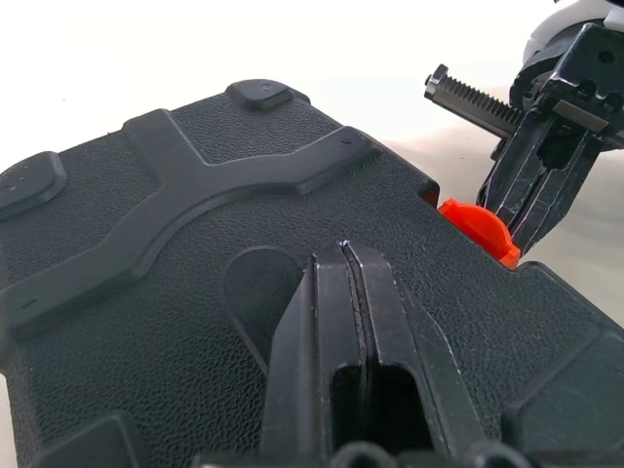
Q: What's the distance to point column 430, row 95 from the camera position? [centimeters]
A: 17.2 centimeters
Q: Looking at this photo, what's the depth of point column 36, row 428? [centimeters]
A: 8.1 centimeters
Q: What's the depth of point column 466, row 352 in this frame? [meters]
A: 0.089 meters
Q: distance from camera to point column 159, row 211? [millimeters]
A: 114 millimeters
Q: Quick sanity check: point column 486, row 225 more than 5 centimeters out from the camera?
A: yes
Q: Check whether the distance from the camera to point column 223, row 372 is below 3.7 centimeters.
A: no
